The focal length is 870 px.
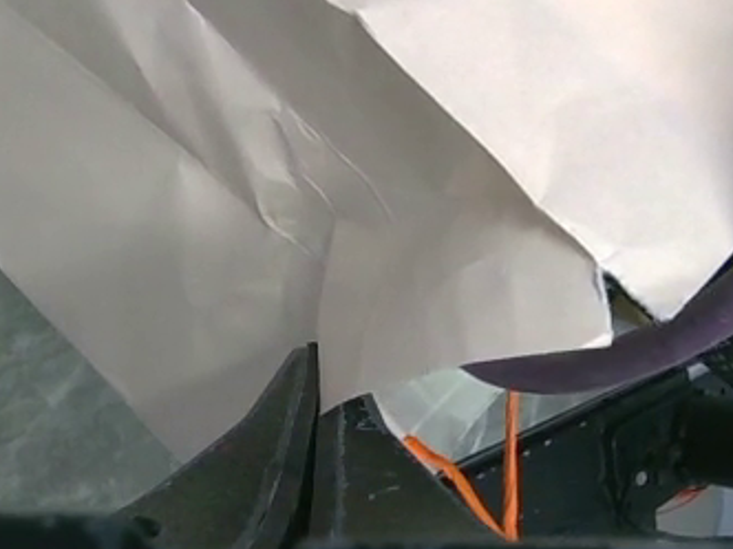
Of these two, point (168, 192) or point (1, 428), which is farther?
point (1, 428)

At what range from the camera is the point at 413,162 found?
125 millimetres

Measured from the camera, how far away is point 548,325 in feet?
0.35

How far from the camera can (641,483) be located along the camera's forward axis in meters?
0.58

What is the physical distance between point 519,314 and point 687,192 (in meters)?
0.03

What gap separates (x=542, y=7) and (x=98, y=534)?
0.11 metres

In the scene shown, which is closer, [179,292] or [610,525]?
[179,292]

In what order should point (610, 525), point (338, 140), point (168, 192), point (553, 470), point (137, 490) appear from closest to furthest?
point (338, 140), point (168, 192), point (137, 490), point (553, 470), point (610, 525)

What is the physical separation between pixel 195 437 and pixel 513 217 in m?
0.10

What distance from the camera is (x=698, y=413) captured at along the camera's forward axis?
1.981 ft

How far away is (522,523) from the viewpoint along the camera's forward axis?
511mm

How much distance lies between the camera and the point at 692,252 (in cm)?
11.0

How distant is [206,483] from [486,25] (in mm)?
72

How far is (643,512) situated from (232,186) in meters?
0.51

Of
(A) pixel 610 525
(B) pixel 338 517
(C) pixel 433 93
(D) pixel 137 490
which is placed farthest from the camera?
(A) pixel 610 525

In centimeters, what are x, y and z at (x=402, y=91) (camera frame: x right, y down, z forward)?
(0.5, -2.5, 12.0)

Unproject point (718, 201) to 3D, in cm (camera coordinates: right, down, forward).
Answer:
(4.7, -1.0, 11.4)

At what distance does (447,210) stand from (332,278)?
0.03 metres

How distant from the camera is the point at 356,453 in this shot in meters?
0.10

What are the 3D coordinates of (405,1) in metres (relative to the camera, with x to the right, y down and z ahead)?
(0.005, -0.038, 0.118)

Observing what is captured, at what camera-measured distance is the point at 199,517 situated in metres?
0.08

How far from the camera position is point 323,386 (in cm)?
12.6

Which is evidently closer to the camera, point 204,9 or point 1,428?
point 204,9
